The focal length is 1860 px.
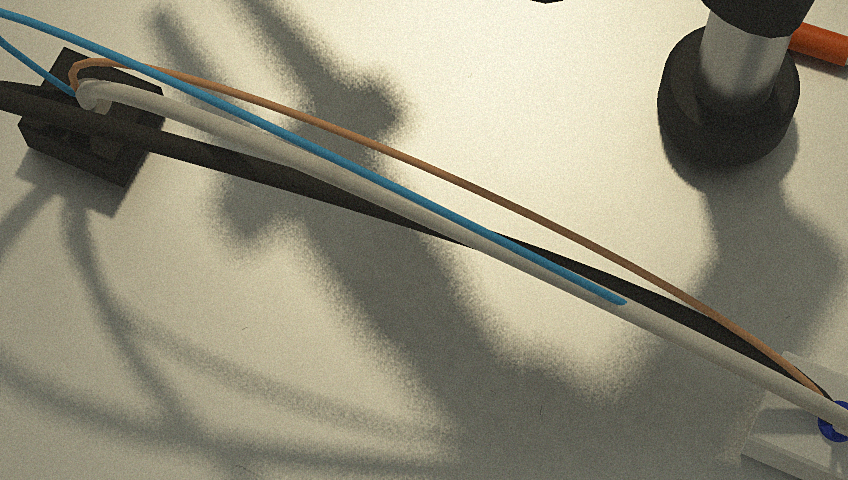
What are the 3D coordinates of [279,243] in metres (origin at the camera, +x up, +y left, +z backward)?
(-0.002, 0.078, -1.005)

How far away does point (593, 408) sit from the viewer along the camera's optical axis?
0.969m

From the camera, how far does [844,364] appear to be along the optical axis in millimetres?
977

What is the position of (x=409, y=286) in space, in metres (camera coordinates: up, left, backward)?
(-0.025, 0.008, -0.995)

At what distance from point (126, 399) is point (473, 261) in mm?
198

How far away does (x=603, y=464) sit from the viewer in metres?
0.958

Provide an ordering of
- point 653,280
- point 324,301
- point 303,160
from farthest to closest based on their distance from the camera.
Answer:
point 324,301 > point 653,280 > point 303,160

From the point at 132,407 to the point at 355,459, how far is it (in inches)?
4.74

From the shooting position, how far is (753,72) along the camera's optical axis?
0.945m

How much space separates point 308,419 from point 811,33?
0.351 m

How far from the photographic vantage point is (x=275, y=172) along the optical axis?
863 mm

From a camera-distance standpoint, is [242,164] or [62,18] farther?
[62,18]

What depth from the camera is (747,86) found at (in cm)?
96.0

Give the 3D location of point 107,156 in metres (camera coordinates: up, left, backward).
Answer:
(0.045, 0.169, -0.990)

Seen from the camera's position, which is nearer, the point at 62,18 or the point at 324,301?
the point at 324,301

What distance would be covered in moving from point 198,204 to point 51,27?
24.2cm

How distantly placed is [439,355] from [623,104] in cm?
17.9

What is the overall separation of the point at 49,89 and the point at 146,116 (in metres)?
0.056

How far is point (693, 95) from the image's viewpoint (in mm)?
997

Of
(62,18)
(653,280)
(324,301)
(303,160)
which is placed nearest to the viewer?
(303,160)

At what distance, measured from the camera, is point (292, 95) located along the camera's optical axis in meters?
1.038

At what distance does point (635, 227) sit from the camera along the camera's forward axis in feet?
3.303
